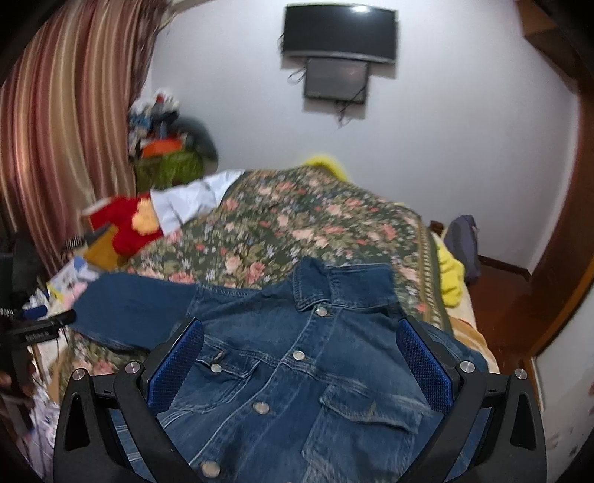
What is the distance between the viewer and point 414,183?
140.3 centimetres

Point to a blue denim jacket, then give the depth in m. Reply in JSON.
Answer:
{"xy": [297, 364], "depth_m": 0.285}

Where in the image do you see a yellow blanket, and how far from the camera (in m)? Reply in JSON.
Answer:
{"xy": [451, 275], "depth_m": 0.490}

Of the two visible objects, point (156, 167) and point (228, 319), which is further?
point (156, 167)

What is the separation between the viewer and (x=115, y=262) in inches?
22.26

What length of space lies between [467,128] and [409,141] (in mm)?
459

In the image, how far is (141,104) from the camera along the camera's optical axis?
1.283 m

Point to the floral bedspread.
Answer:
(297,227)

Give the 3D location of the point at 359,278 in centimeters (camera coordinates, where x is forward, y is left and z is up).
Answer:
(39.2, -10.7, -4.9)

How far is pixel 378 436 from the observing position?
18.1cm

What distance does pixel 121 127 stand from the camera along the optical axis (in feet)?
3.909

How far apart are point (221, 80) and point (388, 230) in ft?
5.491

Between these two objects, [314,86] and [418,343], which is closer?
[418,343]

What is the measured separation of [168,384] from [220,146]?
6.224 ft

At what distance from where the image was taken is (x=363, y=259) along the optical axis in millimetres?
466

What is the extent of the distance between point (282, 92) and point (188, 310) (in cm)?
151.9

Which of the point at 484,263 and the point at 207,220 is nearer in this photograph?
the point at 207,220

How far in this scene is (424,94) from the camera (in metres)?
1.048

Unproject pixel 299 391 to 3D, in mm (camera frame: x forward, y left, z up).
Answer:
(249, 1, -179)

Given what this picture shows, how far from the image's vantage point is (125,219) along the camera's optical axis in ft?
1.886
